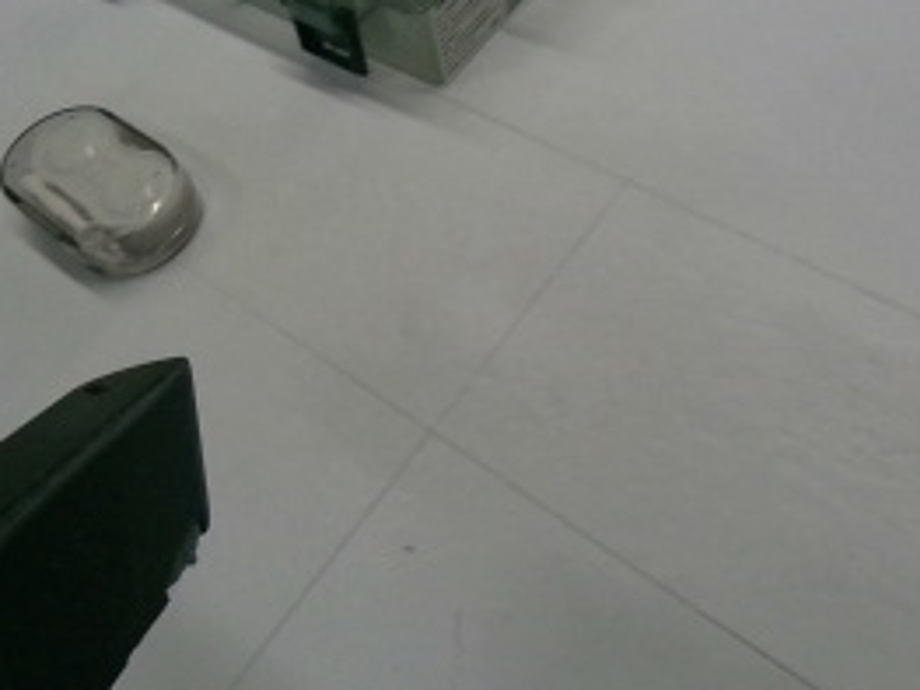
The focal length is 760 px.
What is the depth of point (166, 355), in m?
0.21
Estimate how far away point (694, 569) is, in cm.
17.0
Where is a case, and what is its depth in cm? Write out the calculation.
Pixel: (99, 190)
Opposite edges: (62, 239), (146, 136)
Apparent size = √((146 − 62)² + (239 − 136)²) = 133 px
Physical size ≈ 4.0 cm
Distance from the camera = focal length × physical size ÷ apparent size = 760 × 4.0 ÷ 133 = 22.9 cm
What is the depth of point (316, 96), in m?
0.25
